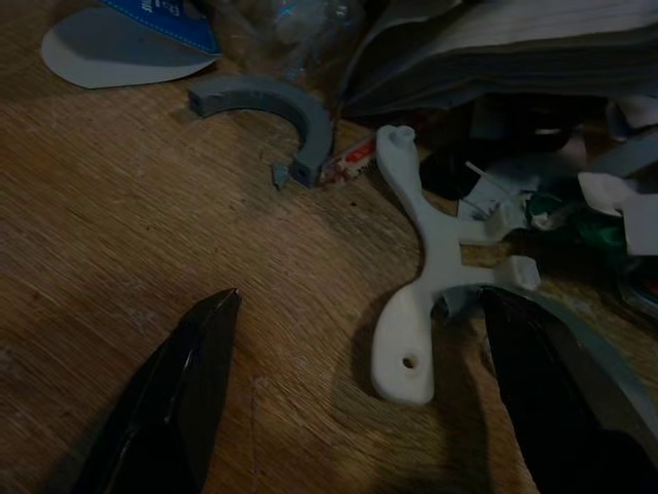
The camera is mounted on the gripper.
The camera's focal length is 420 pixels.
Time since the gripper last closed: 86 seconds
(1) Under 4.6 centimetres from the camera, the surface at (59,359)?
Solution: no
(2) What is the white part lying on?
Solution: The white part is lying on a brown wooden surface.
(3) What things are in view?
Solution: A white plastic bracket, a grey arc-shaped piece, a stack of papers, clear plastic, a blue tag, assorted clutter and black gripper fingers are in view on a wooden surface.
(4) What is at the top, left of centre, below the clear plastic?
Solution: A grey curved, arc-shaped piece
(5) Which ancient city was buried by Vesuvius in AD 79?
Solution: Pompeii was buried by the eruption of Vesuvius in AD 79, as was nearby Herculaneum.
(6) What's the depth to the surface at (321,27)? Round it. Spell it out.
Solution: eighteen centimetres
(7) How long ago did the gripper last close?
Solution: The gripper last closed 86 seconds ago.
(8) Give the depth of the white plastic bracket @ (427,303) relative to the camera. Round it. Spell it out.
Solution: twelve centimetres
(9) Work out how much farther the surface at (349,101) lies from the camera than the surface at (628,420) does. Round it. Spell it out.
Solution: ten centimetres
